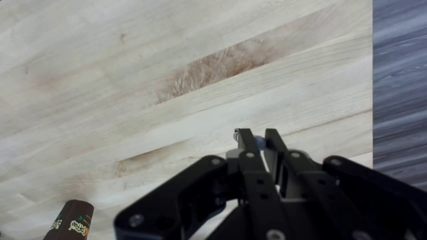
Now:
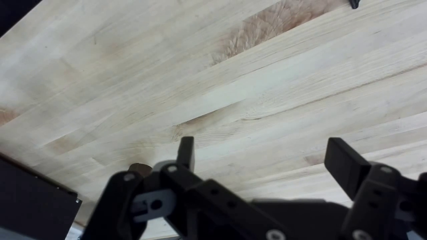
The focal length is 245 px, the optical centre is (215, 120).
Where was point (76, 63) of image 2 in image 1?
[2, 92]
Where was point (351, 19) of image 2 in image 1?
[288, 71]
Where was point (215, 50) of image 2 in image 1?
[160, 89]
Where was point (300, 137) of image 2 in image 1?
hidden
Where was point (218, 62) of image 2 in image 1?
[163, 101]
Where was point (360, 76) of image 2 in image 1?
[299, 122]
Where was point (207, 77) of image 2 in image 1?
[152, 114]
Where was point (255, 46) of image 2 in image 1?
[200, 88]
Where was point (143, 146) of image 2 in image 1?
[81, 181]
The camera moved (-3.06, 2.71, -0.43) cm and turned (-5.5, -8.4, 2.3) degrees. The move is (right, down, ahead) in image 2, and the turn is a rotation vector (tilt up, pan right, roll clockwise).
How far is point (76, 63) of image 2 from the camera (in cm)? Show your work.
Same point in image 1: (2, 92)
Lens distortion: small
With the camera's turn undone = (2, 92) rotated by (5.5, 8.4, -2.3) degrees = (55, 79)
Disparity in x = 55 - 76 = -21 px
Pixels from centre = 55 - 215 = -160 px
Depth = (focal length × move right - pixels from centre × move ahead) / disparity = (245 × (-3.06) - (-160) × (-0.43)) / (-21) = (-749.7 - 68.8) / (-21) = -818.5 / (-21) = 39.0 cm
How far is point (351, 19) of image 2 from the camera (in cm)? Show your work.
Same point in image 1: (288, 71)
Lens distortion: small
With the camera's turn undone = (288, 71) rotated by (5.5, 8.4, -2.3) degrees = (329, 38)
Disparity in x = 329 - 351 = -22 px
Pixels from centre = 329 - 215 = 114 px
Depth = (focal length × move right - pixels from centre × move ahead) / disparity = (245 × (-3.06) - 114 × (-0.43)) / (-22) = (-749.7 - (-49.02)) / (-22) = -700.68 / (-22) = 31.8 cm
